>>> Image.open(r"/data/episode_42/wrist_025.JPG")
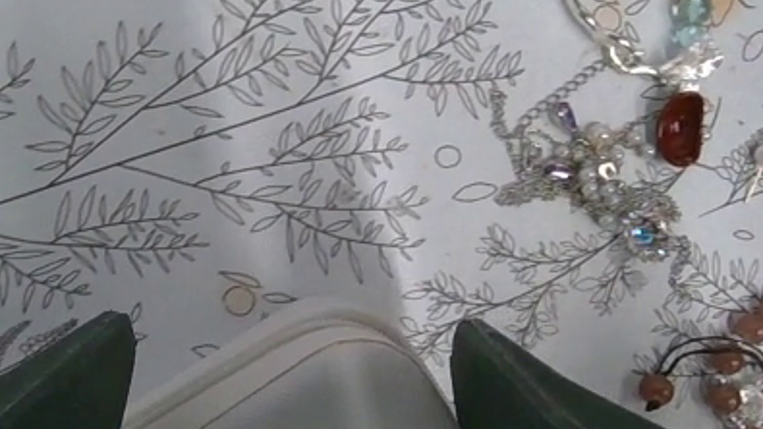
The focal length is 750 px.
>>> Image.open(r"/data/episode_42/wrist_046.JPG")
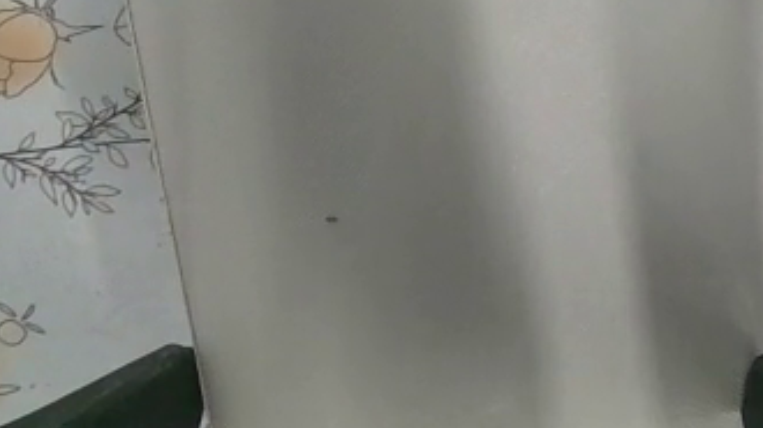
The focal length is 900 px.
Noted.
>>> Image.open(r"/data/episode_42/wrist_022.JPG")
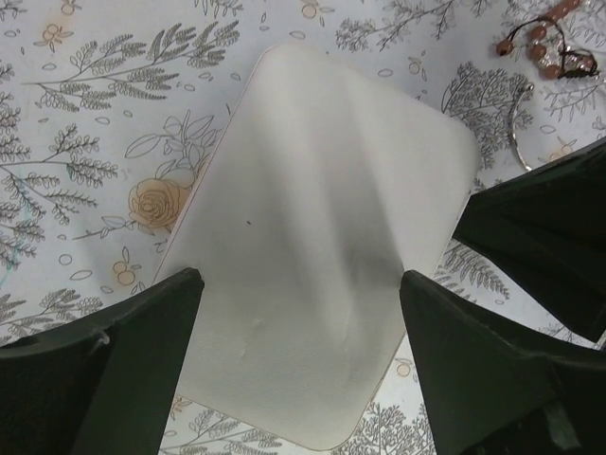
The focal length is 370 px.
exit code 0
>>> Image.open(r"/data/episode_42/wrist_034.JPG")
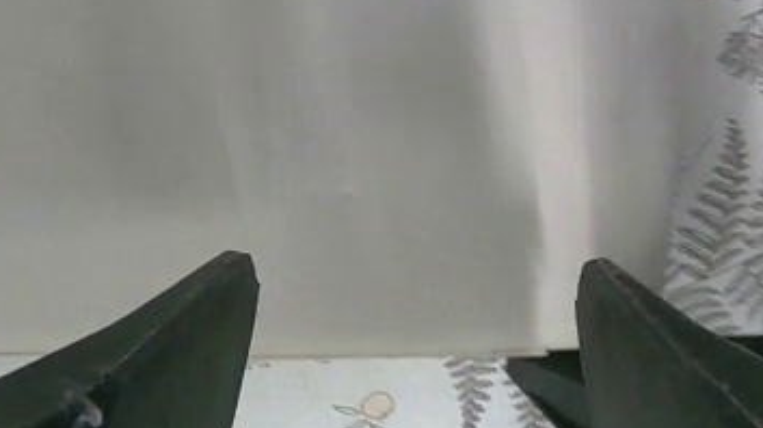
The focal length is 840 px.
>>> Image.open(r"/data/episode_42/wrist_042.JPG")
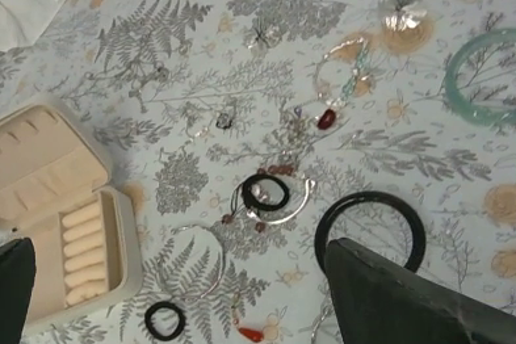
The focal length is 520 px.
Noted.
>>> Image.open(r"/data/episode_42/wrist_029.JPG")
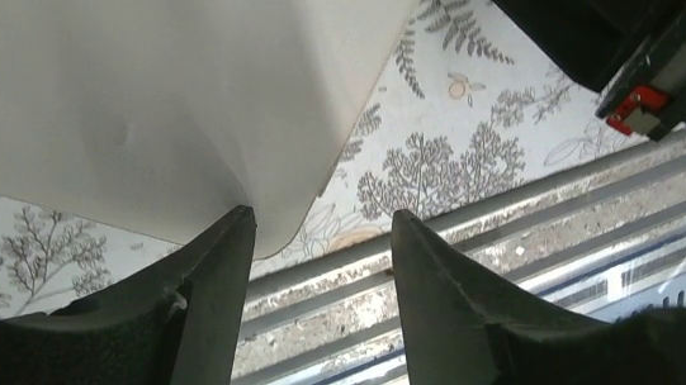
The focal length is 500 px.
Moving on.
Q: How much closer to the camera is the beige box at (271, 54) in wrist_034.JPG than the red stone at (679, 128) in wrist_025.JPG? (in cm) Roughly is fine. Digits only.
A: 3
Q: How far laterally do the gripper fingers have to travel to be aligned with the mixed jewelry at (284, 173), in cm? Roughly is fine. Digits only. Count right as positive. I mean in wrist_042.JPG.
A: 8
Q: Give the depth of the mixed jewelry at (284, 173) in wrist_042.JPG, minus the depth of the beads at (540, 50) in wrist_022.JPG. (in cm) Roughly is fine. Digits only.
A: 22
